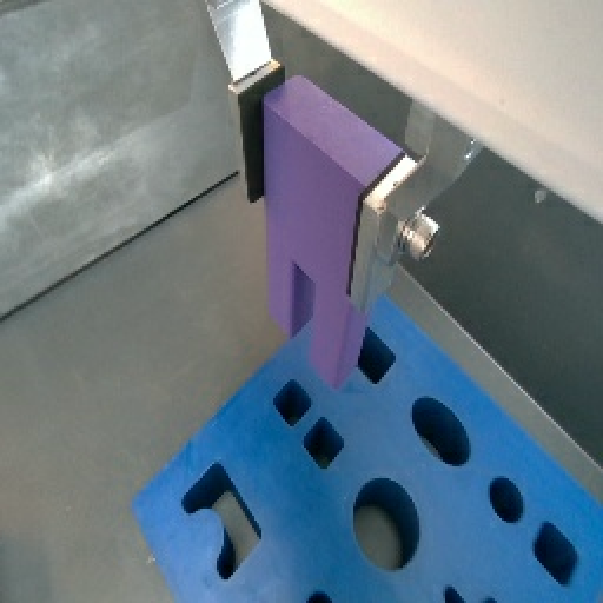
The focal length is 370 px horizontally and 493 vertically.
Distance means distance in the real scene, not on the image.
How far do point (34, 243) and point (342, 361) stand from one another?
36.8cm

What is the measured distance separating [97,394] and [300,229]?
0.906 feet

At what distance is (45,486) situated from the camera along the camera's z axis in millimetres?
298

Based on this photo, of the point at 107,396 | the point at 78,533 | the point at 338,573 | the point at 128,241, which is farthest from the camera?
the point at 128,241

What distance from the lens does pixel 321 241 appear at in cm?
14.0

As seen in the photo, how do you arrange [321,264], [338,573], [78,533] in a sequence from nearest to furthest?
[321,264]
[338,573]
[78,533]

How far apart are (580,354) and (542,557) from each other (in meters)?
0.12

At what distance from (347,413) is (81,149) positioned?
1.166 ft

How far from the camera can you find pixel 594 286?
0.27m

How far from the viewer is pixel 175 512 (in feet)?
0.79

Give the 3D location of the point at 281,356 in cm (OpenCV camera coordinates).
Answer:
(-1.1, 3.3, 29.6)

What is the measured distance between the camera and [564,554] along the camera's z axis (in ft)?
0.78

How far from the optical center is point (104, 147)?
41.0 centimetres

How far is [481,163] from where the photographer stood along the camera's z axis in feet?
1.03

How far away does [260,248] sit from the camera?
418 millimetres

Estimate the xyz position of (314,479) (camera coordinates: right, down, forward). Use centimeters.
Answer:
(1.4, 9.1, 25.0)

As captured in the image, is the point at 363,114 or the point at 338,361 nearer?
the point at 338,361

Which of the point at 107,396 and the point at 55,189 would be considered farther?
the point at 55,189

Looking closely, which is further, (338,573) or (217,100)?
(217,100)

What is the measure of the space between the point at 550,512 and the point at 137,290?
1.264 ft

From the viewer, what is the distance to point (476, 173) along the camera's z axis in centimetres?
32.1

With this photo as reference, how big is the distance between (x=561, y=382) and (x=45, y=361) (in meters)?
0.47

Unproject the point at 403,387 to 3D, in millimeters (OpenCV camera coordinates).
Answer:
(84, 50, 282)
